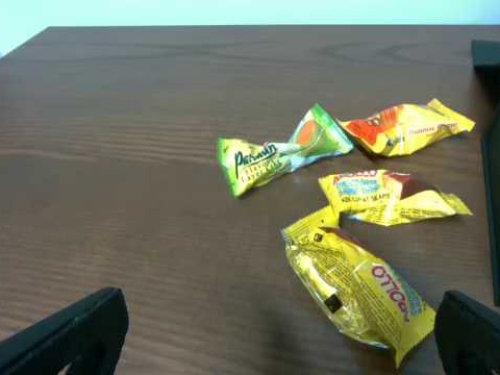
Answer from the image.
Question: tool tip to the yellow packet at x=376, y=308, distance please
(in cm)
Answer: 12.6 cm

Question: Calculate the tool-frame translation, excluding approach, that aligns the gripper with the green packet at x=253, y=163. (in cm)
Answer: left: 2.1 cm, then down: 3.7 cm

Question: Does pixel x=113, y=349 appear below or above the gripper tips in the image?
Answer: below

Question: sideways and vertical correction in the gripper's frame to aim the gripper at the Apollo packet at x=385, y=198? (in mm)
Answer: right: 85 mm, then down: 52 mm

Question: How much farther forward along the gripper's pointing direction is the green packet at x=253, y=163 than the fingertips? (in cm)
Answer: 20.2 cm

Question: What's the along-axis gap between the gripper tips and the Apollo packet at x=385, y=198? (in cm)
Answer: 16.4 cm

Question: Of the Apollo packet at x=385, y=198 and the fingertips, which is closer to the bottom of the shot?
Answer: the fingertips

